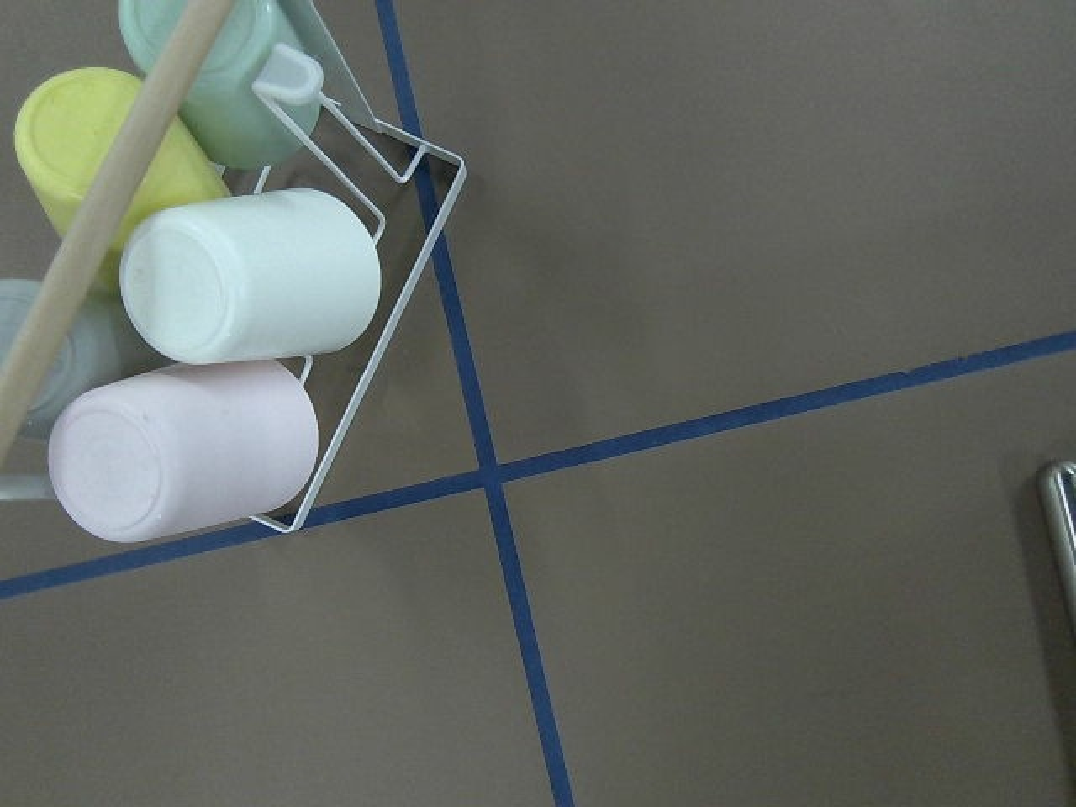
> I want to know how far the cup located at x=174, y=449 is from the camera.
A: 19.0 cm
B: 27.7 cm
B
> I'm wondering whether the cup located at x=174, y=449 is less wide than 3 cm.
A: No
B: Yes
A
